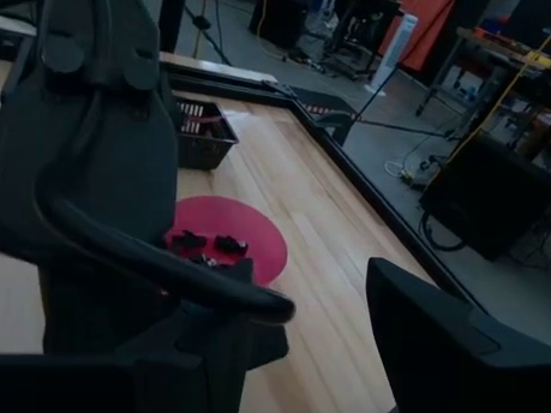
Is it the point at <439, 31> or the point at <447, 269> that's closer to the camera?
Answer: Weighing the point at <439, 31> against the point at <447, 269> for camera distance, the nearer is the point at <447, 269>.
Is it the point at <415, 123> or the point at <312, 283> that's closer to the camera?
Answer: Weighing the point at <415, 123> against the point at <312, 283> for camera distance, the nearer is the point at <312, 283>.
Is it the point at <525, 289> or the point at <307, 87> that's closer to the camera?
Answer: Weighing the point at <525, 289> against the point at <307, 87> for camera distance, the nearer is the point at <525, 289>.
